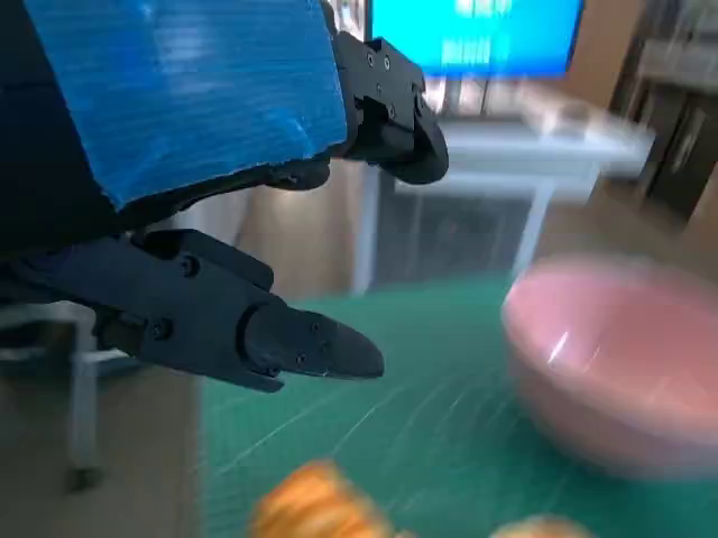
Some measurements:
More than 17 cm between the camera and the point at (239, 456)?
yes
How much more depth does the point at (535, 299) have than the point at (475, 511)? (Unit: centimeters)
roughly 7.0 cm
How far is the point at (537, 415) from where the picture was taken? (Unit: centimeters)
roughly 33.1 cm
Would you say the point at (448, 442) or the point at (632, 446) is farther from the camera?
the point at (448, 442)
